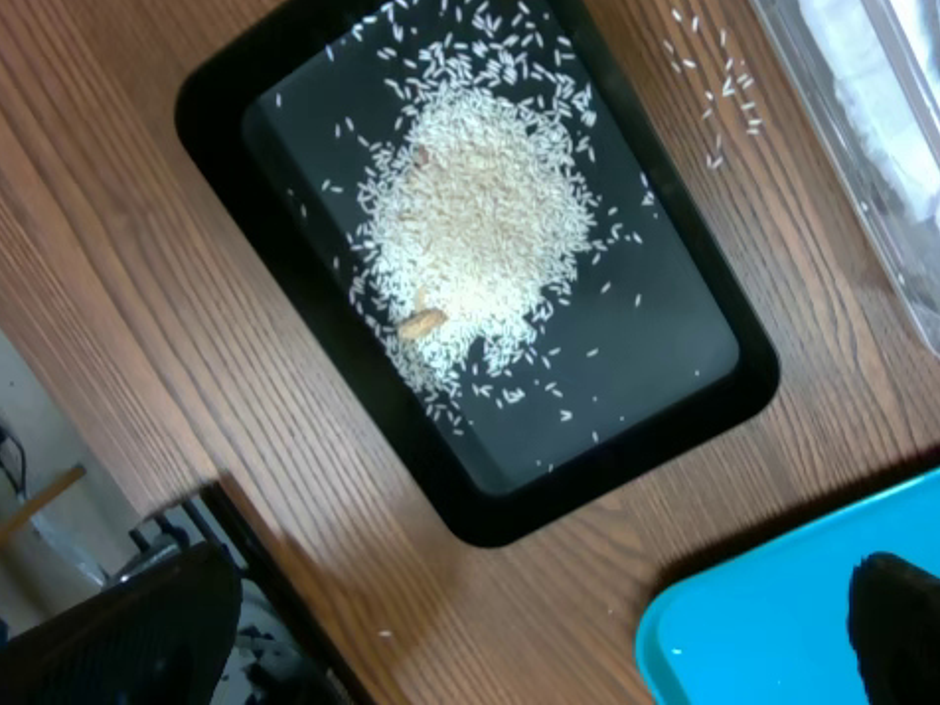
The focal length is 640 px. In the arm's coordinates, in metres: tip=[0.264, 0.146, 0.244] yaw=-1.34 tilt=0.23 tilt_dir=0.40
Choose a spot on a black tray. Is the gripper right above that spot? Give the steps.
Black tray: pixel (678, 378)
Going straight down, the gripper lands at: (565, 309)
Gap right in the picture ≈ 0.061 m
Gap up in the picture ≈ -0.037 m
Picture right, in the arm's axes = (cos(yaw), sin(yaw)) = (cos(-1.34), sin(-1.34)) = (0.229, -0.973)
Picture up, in the arm's axes = (-sin(yaw), cos(yaw)) = (0.973, 0.229)
Move = gap right × picture right + gap up × picture up = 0.061 × (0.229, -0.973) + (-0.037) × (0.973, 0.229) = (-0.022, -0.068) m
Target = tip + move = (0.264, 0.146) + (-0.022, -0.068) = (0.242, 0.078) m
Distance to move = √((-0.022)² + (-0.068)²) = 0.071 m
Lined up (within 0.02 m)? 0.071 ≥ 0.02, so no
